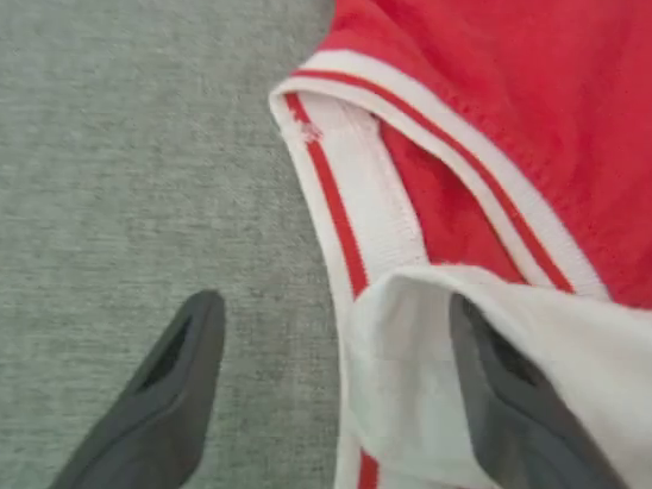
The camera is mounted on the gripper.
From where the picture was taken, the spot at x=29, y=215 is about 13.9cm away.
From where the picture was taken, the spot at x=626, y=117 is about 14.6cm away.
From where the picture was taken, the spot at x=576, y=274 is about 12.7cm away.
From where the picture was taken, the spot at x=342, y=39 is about 15.2cm away.
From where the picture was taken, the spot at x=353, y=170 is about 14.0cm away.
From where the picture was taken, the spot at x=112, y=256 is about 13.4cm away.
